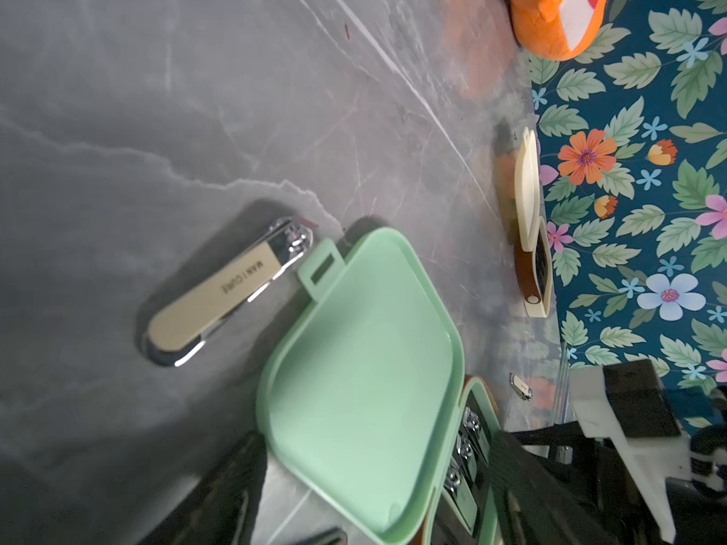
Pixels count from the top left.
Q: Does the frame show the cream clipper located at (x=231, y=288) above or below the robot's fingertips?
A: The cream clipper located at (x=231, y=288) appears above the robot's fingertips in the frame.
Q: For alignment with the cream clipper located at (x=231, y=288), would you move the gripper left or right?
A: My answer: left.
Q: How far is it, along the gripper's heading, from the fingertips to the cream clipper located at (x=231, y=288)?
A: 0.6in.
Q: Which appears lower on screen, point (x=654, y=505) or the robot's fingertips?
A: In the image, point (x=654, y=505) appears lower than the robot's fingertips.
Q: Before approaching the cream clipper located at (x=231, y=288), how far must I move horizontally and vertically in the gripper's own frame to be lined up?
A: It's 1.8in to the left and 1.7in up.
